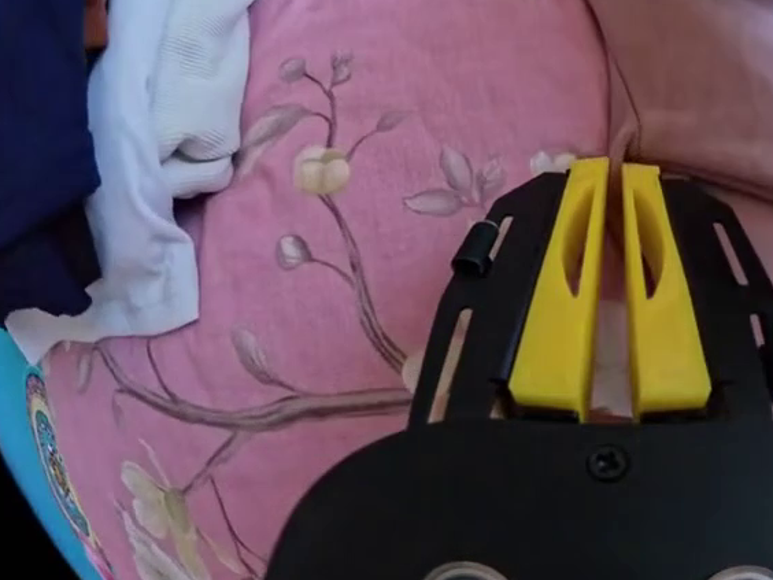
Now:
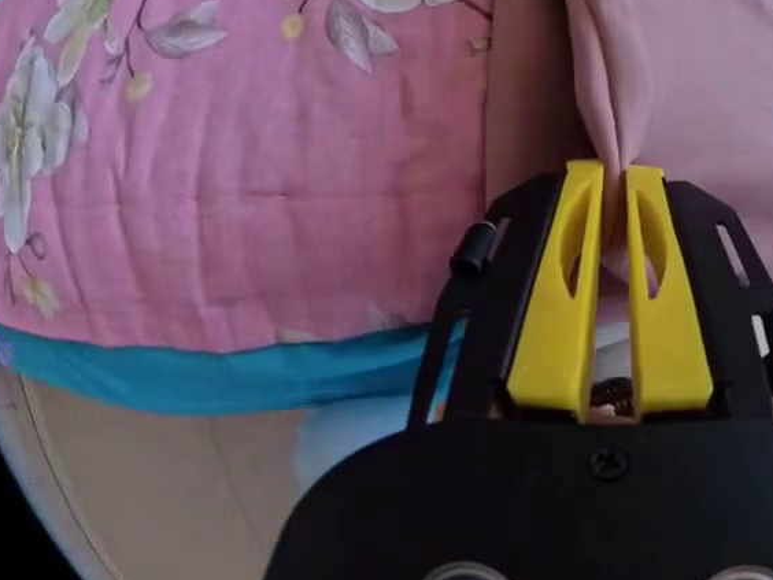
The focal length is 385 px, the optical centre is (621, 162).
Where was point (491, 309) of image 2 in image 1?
on the gripper
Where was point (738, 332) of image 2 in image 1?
on the gripper
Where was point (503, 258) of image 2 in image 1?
on the gripper
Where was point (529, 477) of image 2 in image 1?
on the gripper
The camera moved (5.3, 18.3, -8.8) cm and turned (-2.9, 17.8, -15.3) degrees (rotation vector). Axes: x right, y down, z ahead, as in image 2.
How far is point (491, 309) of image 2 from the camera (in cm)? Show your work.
In image 1: it moves with the camera, so can't triangulate
Depth ≈ 7.3 cm
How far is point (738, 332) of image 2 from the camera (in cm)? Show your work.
In image 1: it moves with the camera, so can't triangulate
Depth ≈ 7.0 cm
